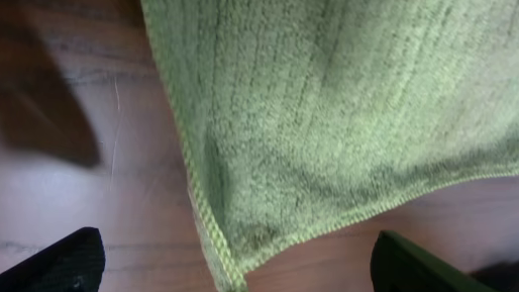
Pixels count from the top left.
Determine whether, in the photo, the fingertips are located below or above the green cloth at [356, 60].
below
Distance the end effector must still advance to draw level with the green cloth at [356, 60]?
2.2 in
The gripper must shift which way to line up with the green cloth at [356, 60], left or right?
right
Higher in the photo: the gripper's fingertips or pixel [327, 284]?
the gripper's fingertips
